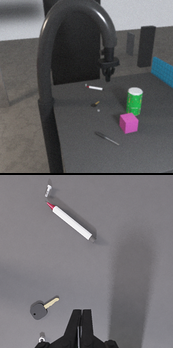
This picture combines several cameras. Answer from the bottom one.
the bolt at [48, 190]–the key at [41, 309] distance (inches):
8.7
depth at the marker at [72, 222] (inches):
8.6
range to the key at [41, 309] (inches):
9.2
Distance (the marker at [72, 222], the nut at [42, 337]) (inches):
8.8
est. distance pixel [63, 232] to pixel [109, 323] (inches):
7.8
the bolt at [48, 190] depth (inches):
8.9
